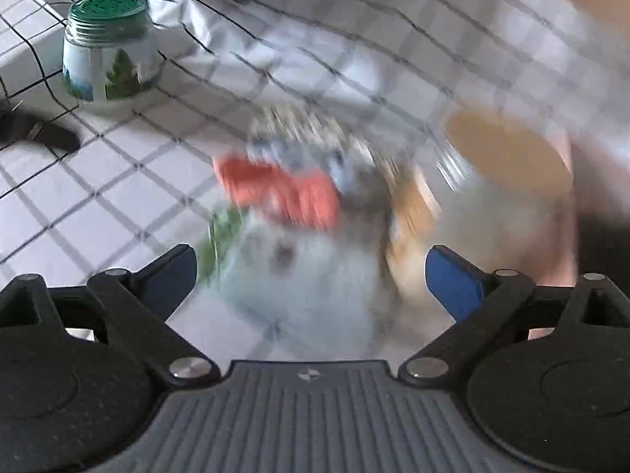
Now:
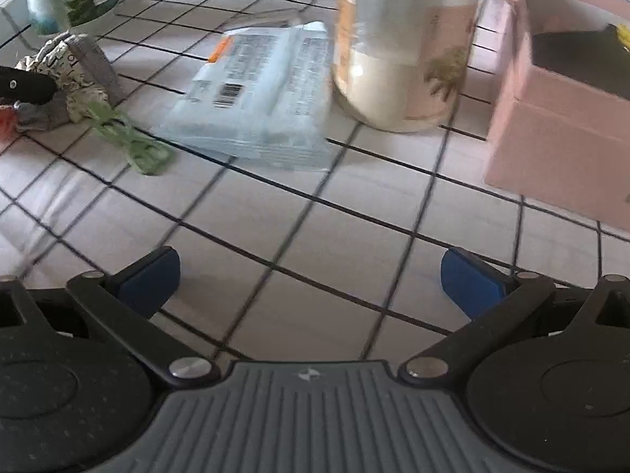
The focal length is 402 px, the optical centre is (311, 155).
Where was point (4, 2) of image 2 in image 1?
[34, 36]
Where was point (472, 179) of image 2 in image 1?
hidden
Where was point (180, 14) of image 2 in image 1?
[222, 106]
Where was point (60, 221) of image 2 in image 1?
hidden
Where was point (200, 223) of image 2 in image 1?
hidden
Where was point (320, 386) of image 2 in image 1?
on the gripper
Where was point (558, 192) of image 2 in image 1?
hidden
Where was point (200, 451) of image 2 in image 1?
on the gripper
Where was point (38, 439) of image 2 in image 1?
on the gripper
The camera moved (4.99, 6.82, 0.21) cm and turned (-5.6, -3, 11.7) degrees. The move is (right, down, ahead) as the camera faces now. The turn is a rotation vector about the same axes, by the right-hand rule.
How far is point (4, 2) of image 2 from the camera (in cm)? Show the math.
In image 1: (34, 36)
Lens distortion: too large to triangulate
Depth ≈ 29.2 cm
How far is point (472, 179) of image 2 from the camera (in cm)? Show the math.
In image 1: hidden, so can't triangulate
Depth ≈ 19.3 cm
